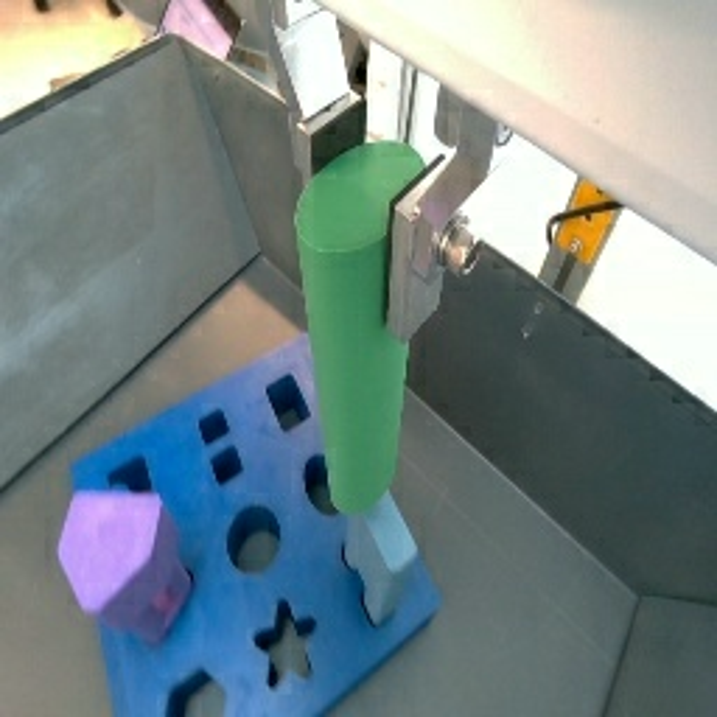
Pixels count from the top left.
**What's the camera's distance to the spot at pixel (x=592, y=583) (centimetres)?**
Roughly 39.9 centimetres

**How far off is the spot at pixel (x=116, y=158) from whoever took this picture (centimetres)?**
Roughly 46.7 centimetres

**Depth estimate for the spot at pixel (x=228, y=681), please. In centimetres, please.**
Roughly 30.6 centimetres

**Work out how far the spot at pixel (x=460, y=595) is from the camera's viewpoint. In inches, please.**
Roughly 15.3 inches

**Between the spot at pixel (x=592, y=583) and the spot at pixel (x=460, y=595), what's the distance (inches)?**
Roughly 4.9 inches

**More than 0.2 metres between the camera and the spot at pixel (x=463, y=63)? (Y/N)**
N

